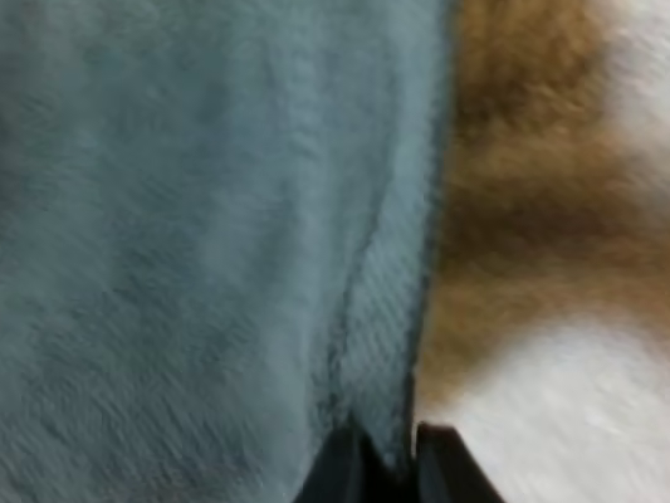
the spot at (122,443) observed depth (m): 0.195
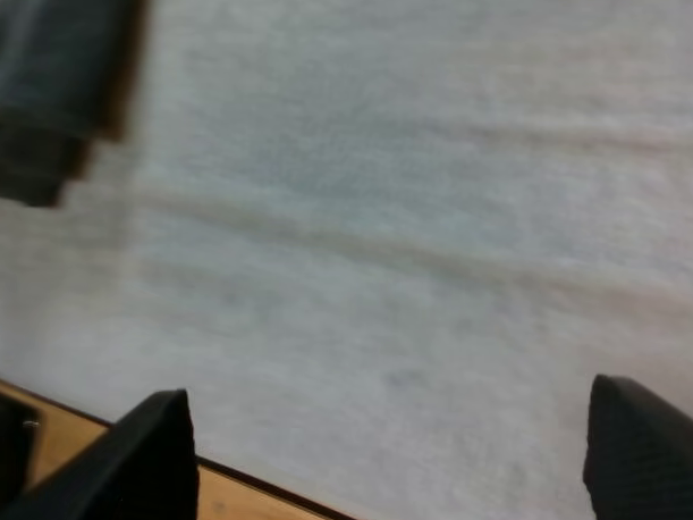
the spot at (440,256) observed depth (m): 0.300
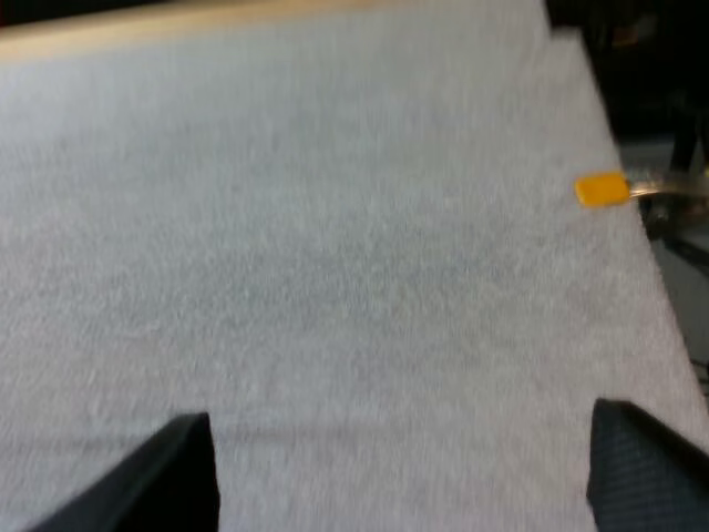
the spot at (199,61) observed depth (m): 0.520
